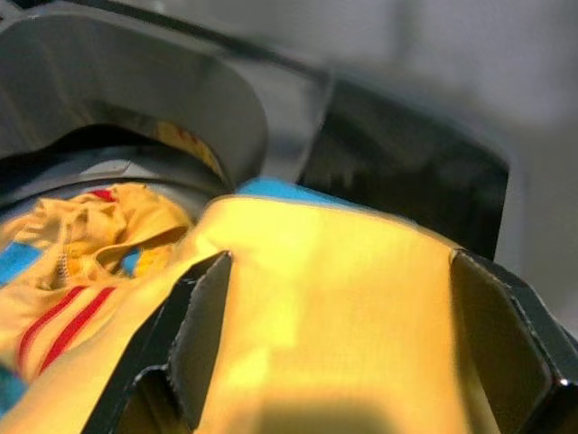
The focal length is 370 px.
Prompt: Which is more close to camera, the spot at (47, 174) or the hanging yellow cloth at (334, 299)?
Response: the hanging yellow cloth at (334, 299)

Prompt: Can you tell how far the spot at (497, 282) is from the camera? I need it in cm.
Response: 8.6 cm

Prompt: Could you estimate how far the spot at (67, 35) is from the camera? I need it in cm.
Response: 26.7 cm

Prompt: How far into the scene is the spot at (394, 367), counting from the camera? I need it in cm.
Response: 9.4 cm

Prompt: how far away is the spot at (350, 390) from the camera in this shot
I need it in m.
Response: 0.090 m

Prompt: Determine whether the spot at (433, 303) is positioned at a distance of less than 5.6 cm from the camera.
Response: no

